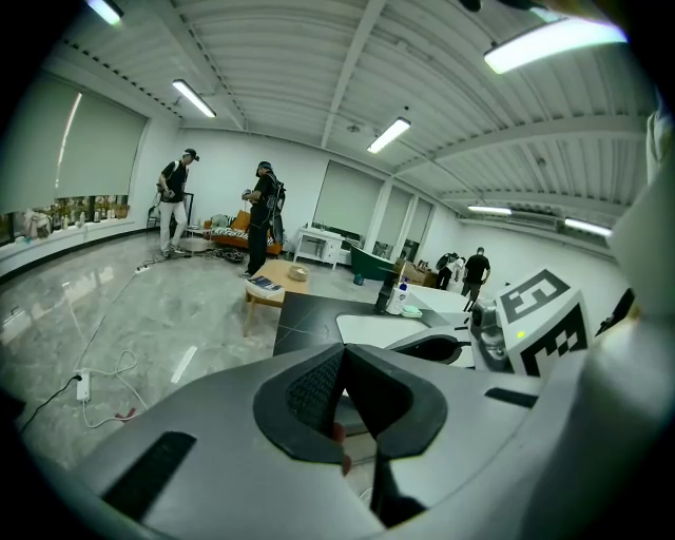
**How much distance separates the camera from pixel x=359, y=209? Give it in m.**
3.98

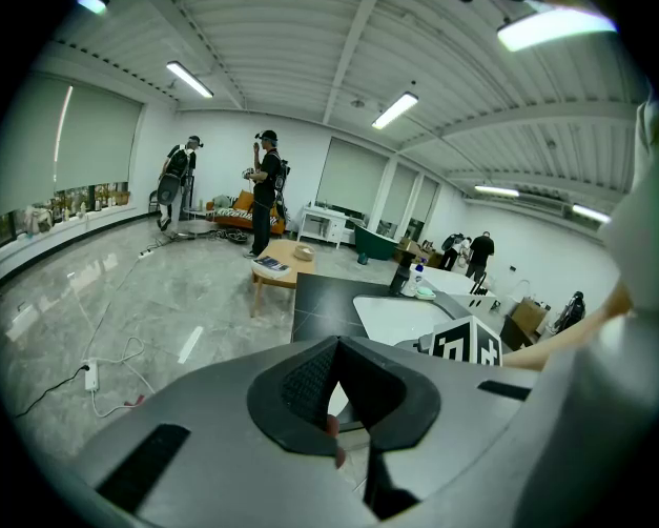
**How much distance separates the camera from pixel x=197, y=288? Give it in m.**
1.30

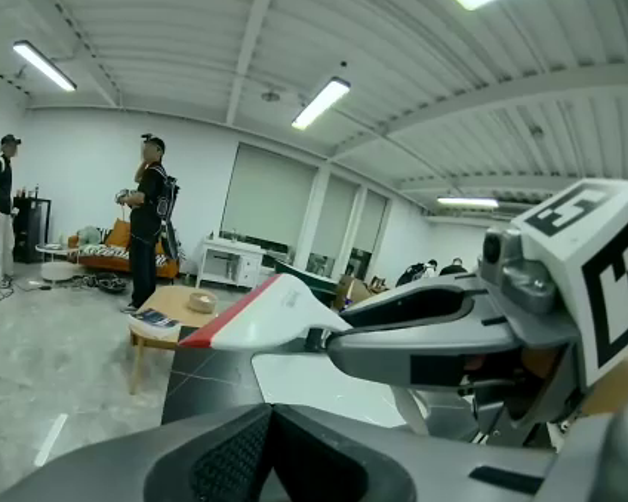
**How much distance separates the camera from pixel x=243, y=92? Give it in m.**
2.68

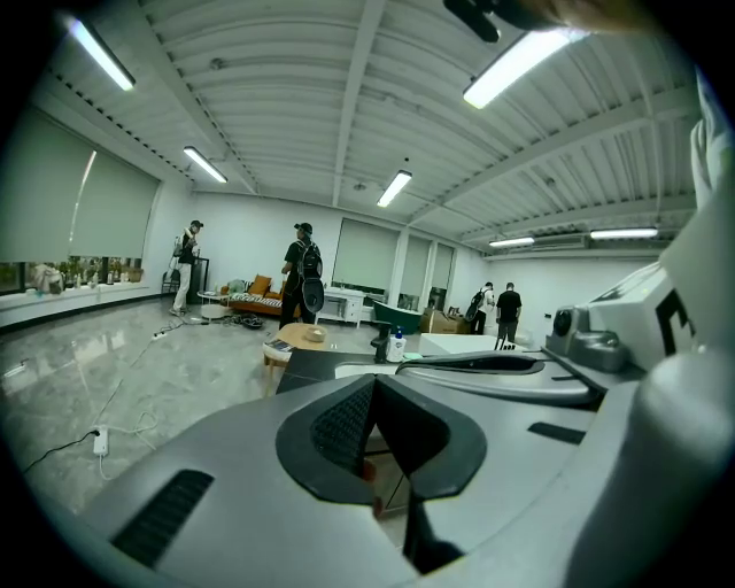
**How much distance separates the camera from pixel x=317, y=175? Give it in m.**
2.74

